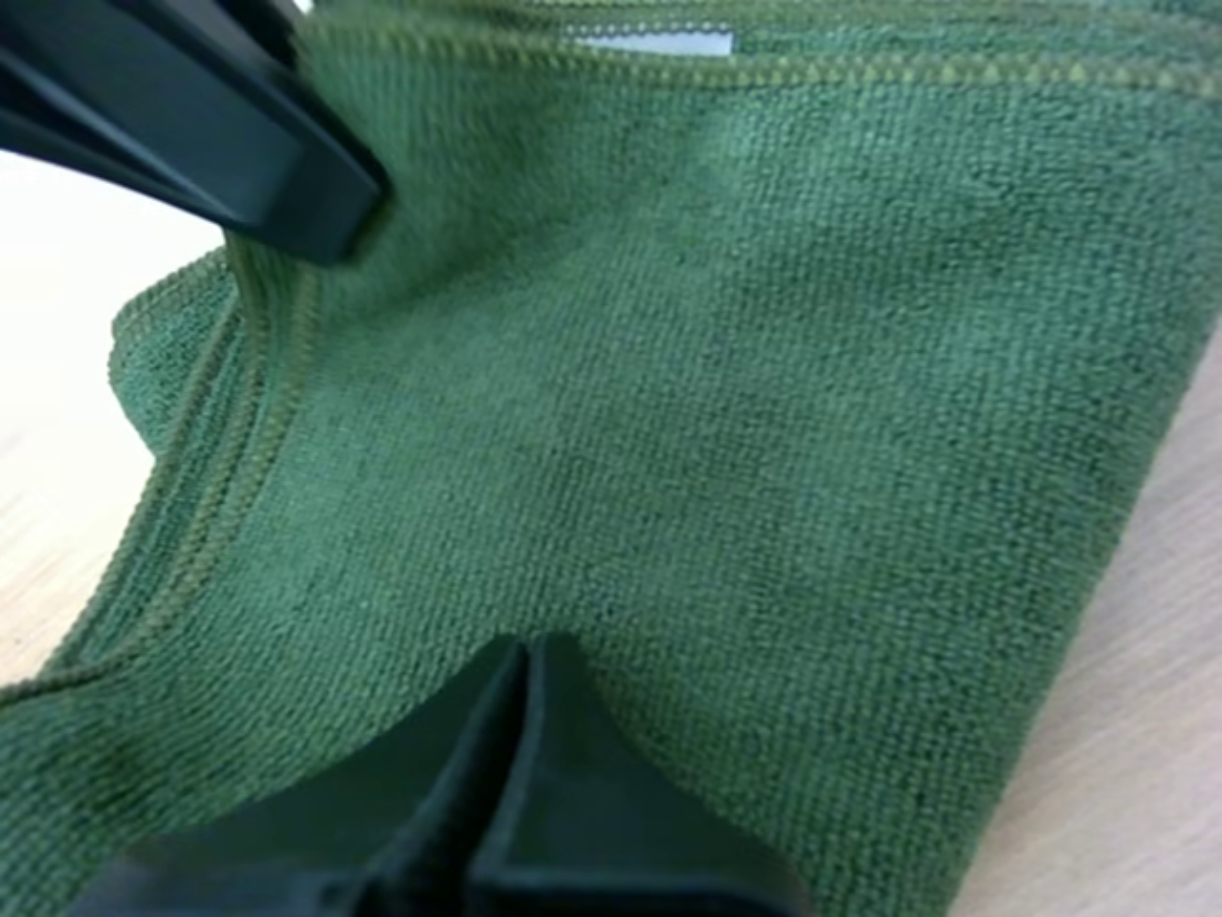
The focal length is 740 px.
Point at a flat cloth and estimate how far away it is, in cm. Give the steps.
Location: (764, 383)
Endpoints: (157, 458), (1152, 458)
Apparent size = 1152 - 157 = 995 px
Actual size ~ 17.0 cm
Distance from the camera = focal length * actual size / apparent size = 740 * 17.0 / 995 = 12.6 cm
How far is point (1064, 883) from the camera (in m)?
0.116
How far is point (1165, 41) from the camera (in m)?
0.112
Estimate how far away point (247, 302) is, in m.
0.141
